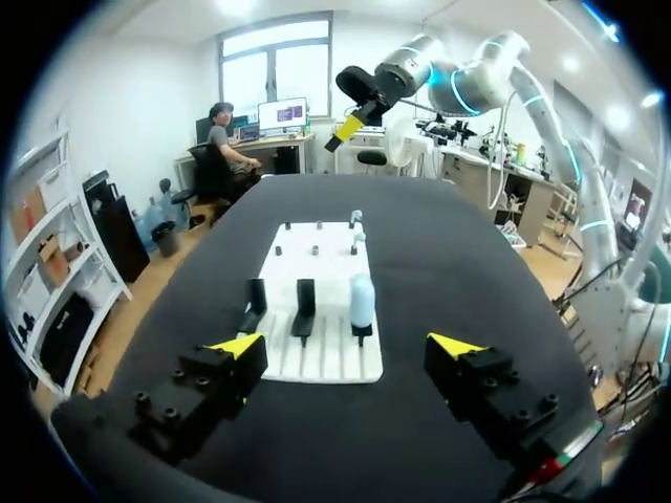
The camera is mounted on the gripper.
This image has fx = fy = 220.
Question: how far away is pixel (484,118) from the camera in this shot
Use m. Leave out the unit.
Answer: 2.02

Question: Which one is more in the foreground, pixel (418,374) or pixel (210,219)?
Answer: pixel (418,374)

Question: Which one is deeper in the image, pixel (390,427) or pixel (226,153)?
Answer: pixel (226,153)

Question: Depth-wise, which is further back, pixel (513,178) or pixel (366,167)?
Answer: pixel (366,167)

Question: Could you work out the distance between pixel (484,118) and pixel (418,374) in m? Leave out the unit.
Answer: 3.17

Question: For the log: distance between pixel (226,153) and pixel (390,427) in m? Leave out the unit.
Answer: 1.90

